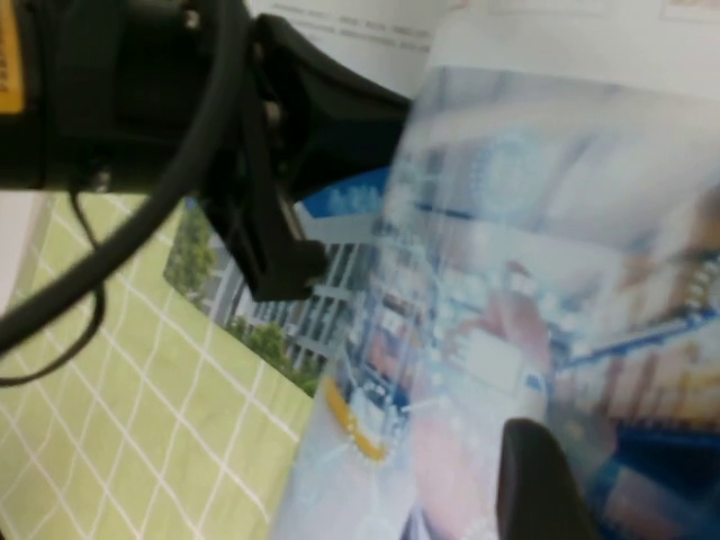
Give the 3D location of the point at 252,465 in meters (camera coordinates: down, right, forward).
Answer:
(0.084, -0.050, 0.321)

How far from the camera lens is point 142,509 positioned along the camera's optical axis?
382 mm

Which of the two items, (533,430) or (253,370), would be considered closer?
(533,430)

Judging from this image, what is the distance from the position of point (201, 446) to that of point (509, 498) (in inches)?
11.14

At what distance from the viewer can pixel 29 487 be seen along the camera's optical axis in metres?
0.492

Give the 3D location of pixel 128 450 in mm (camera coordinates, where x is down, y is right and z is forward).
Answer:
(96, -134, 400)

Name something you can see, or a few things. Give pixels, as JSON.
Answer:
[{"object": "page", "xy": [540, 225]}]

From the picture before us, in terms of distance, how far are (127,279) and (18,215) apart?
0.771ft

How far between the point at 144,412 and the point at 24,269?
0.858ft

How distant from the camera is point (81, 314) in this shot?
1.601 feet

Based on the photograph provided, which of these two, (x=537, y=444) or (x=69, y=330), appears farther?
(x=69, y=330)

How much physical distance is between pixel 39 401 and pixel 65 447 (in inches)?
2.27

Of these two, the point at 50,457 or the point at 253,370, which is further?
the point at 50,457

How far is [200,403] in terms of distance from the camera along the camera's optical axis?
0.355m

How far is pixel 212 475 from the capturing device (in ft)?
1.121

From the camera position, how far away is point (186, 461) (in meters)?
0.358

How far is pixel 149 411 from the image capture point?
38.9 cm

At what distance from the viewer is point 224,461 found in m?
0.336
